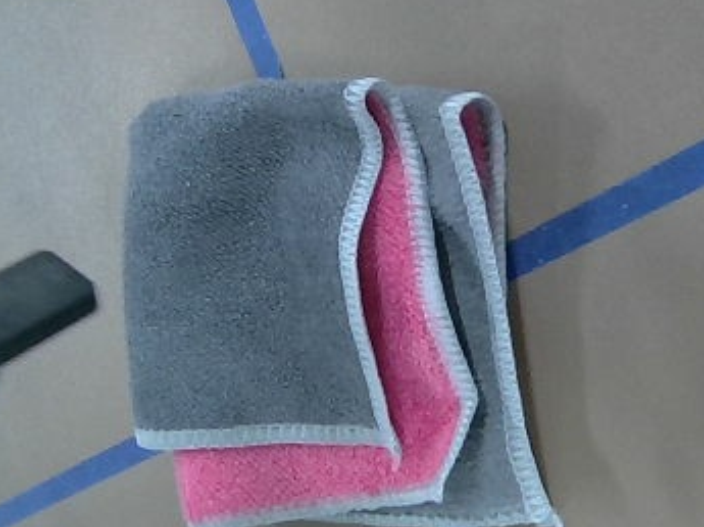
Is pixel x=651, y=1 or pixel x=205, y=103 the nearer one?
Pixel x=651, y=1
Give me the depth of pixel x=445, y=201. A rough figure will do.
25 cm
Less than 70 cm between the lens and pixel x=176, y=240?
Yes
